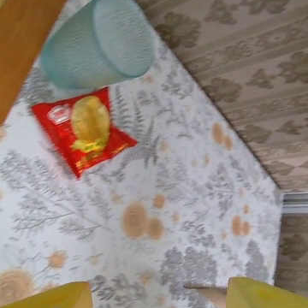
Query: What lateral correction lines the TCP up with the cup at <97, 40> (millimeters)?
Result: Left 48 mm
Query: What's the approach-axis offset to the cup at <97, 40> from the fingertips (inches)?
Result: About 8.7 in
